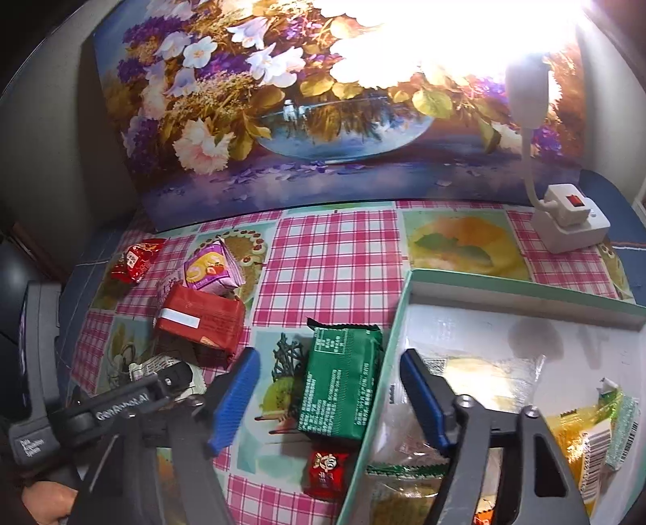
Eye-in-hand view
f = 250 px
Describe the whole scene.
A table with a pink checked, fruit-patterned cloth holds several small wrapped packets, next to an open box with more packets inside. Behind them stands a painting of flowers in a glass bowl, lit by a bright light. Dark gripper parts with blue pads reach in from the bottom of the view.
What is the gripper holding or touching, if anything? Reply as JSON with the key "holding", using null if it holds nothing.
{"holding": null}
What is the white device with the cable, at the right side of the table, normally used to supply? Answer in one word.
Electricity
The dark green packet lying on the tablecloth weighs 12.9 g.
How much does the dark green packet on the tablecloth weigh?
The dark green packet weighs 12.9 g.
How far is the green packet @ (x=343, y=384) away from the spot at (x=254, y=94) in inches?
10.2 inches
